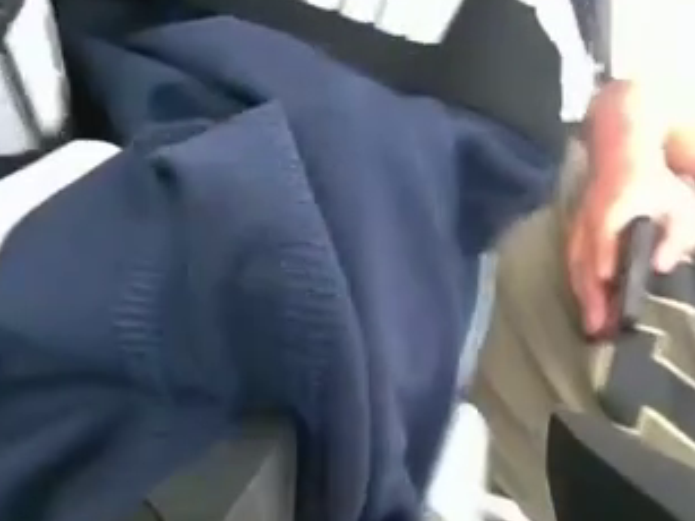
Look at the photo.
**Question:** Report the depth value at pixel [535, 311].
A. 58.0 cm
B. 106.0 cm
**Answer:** A

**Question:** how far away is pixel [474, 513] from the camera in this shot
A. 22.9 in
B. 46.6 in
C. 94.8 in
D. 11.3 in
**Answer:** A

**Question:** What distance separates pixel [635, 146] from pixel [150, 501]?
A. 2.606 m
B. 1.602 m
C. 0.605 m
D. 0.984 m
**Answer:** C

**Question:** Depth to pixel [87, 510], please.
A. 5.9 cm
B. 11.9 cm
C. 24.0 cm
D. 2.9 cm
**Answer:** B

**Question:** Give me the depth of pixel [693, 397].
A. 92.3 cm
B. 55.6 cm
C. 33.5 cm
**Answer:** B

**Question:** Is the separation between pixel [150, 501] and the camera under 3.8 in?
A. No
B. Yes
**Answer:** B

